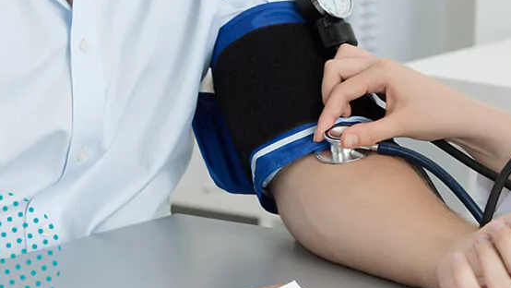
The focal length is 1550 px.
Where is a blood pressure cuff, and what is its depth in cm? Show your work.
Pixel: (264, 100)
Endpoints: (240, 192), (290, 2)
Size in pixels = √((290 − 240)² + (192 − 2)²) = 196 px
Real size ≈ 16.4 cm
Depth = focal length × real size ÷ size in pixels = 1550 × 16.4 ÷ 196 = 129.7 cm
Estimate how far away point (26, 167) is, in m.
1.266
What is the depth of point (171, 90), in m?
1.348
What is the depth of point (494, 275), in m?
1.034
